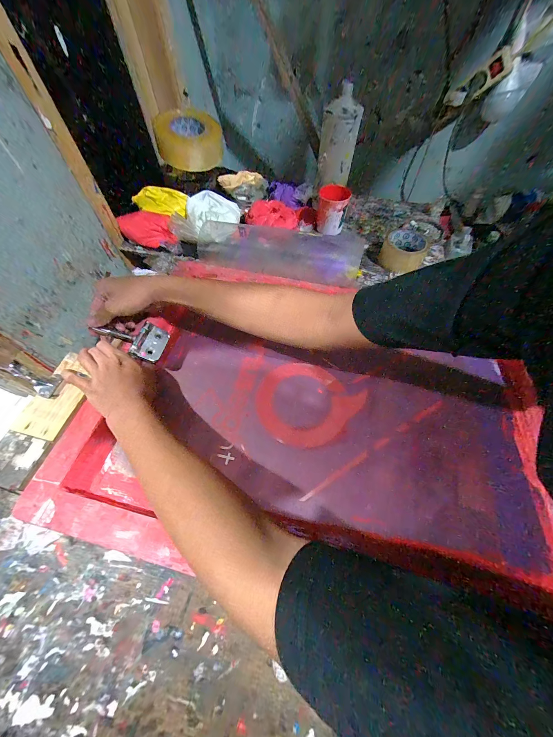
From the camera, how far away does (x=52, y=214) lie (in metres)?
0.463

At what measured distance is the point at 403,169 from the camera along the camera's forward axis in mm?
894

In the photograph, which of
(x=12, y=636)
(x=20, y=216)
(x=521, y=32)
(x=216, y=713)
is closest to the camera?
(x=216, y=713)

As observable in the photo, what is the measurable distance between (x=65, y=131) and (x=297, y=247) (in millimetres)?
469

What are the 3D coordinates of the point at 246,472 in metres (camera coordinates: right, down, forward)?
(-0.040, 0.142, 0.344)

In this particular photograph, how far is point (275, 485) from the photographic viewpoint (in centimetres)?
33.6

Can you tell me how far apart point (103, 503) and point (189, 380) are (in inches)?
7.68

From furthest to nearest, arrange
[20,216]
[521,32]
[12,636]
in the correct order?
[521,32], [20,216], [12,636]

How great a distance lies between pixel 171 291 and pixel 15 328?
1.039 feet

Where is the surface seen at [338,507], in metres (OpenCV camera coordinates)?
(0.079, 0.177, 0.322)

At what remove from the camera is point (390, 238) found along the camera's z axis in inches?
22.60

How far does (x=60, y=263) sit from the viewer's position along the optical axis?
0.490 metres

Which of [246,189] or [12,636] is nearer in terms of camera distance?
[12,636]

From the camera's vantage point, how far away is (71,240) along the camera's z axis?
1.656 feet

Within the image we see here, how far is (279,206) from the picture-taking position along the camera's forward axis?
2.042 ft

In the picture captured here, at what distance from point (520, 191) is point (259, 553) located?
136.6 centimetres

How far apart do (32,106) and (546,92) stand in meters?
1.261

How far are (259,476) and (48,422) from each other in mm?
300

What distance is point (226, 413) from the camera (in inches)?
15.36

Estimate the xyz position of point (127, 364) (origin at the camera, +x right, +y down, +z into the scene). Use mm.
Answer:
(-219, -6, 371)

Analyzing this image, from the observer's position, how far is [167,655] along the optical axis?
0.850ft

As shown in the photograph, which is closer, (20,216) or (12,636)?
(12,636)

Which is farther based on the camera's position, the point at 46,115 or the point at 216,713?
the point at 46,115
